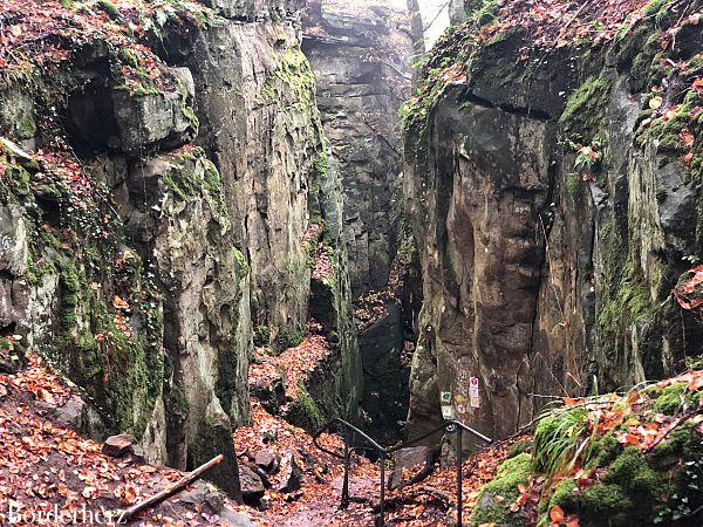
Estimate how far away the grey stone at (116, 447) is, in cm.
693.0
